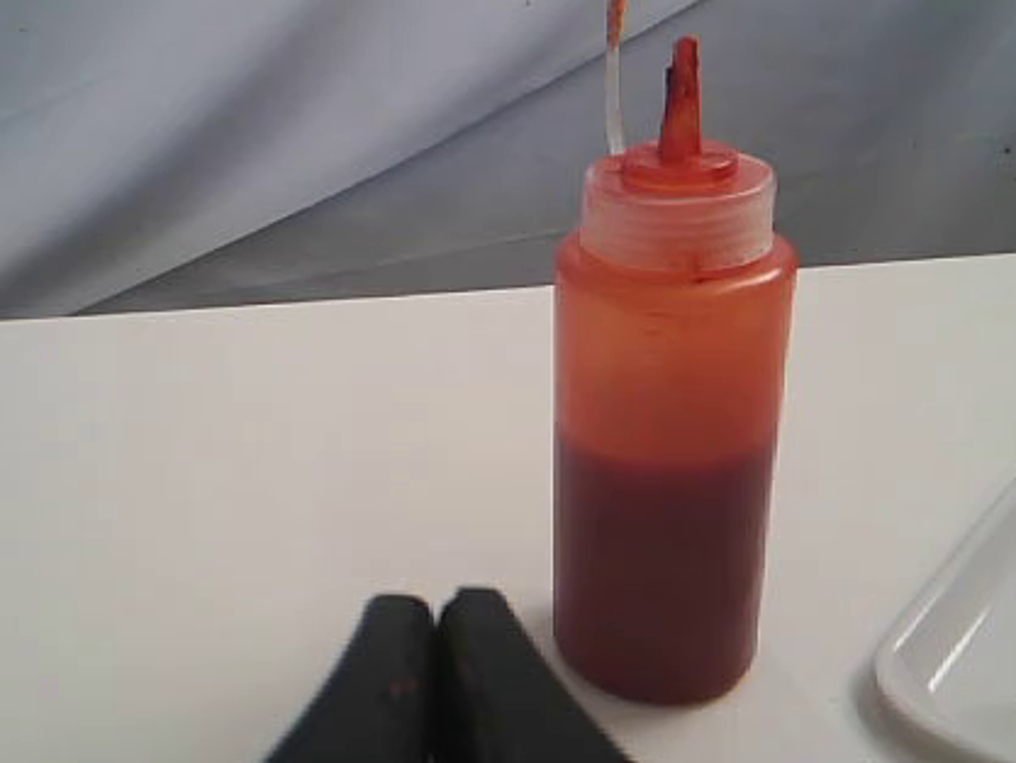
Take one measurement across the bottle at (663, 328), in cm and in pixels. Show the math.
Actual span ≈ 6.8 cm
Endpoints: (555, 317), (788, 342)
Span in the image = √((788 - 555)² + (342 - 317)²) = 234 px
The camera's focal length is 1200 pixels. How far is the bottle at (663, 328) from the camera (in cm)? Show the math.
Distance = focal length × actual span / span in the image = 1200 × 6.8 / 234 = 34.9 cm
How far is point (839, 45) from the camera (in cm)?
119.2
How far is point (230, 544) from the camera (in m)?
0.489
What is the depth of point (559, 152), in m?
1.197
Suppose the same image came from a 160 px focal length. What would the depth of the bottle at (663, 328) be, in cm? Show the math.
Distance = focal length × actual span / span in the image = 160 × 6.8 / 234 = 4.6 cm
